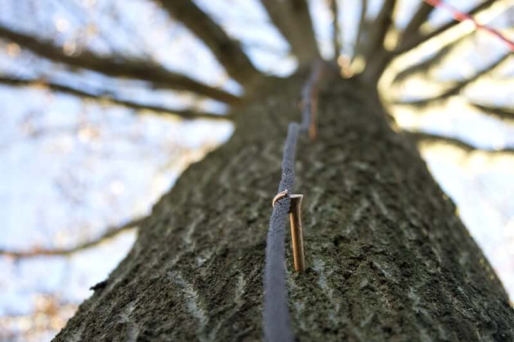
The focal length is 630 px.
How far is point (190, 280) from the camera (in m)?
1.31
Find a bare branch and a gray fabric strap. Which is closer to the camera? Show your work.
Bare branch: pixel (459, 85), depth ≈ 339.2 cm
Gray fabric strap: pixel (278, 224), depth ≈ 105.3 cm
Compare the depths: 105.3 < 339.2
Closer: gray fabric strap
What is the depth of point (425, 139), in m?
3.45
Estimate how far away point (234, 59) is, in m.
2.93
